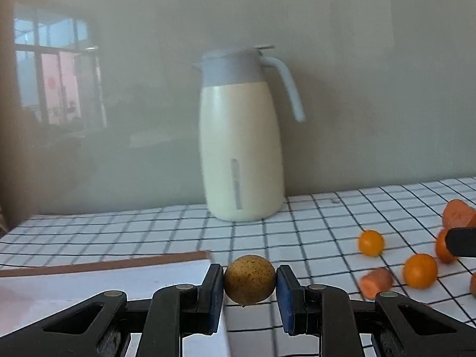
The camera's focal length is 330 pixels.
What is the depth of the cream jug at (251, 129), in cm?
51.7
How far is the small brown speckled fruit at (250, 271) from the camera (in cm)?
14.9
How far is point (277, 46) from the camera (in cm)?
55.4
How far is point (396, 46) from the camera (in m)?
0.55
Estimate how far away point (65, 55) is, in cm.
55.1
